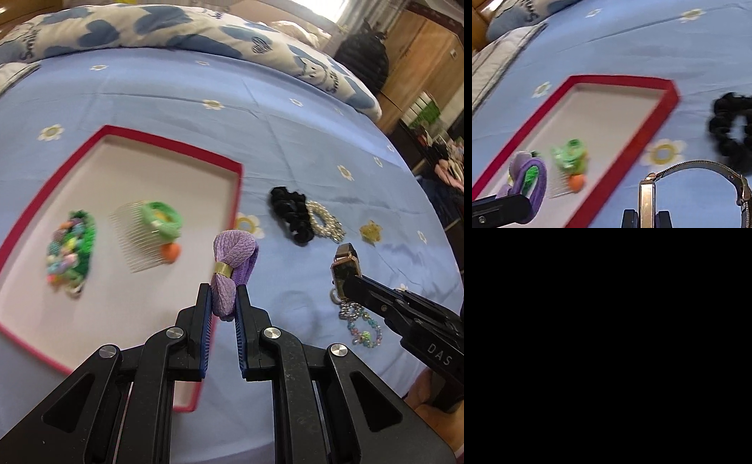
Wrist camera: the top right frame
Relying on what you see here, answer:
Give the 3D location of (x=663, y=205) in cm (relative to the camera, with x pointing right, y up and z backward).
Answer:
(4.3, -7.9, -21.5)

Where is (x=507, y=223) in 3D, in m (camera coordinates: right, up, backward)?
(-0.076, -0.073, -0.164)

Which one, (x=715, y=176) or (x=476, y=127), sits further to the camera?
(x=476, y=127)

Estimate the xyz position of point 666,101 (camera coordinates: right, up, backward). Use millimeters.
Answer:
(59, 14, -285)

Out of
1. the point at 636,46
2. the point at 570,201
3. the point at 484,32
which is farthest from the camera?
the point at 484,32

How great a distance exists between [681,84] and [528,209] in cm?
23.1

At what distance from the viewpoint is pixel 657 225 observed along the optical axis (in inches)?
4.00

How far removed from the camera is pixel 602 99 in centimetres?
38.7

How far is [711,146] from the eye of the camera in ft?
0.767

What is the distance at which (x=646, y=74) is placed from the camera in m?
0.374

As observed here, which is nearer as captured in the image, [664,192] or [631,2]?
[664,192]

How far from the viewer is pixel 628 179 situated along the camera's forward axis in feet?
0.836

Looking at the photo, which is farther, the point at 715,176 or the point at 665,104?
the point at 665,104

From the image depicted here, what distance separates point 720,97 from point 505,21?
975 millimetres

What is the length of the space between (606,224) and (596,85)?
9.24 inches

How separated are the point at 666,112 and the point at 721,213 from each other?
13.5cm

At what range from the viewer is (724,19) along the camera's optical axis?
379 millimetres

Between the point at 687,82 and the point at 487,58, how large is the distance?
694 millimetres

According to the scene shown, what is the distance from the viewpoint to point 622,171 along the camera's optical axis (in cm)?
25.5

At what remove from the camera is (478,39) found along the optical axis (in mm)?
1108

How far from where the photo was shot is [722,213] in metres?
0.182

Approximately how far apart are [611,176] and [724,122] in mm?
117

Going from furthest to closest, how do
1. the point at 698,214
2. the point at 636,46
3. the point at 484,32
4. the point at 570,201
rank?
the point at 484,32 > the point at 636,46 > the point at 570,201 > the point at 698,214
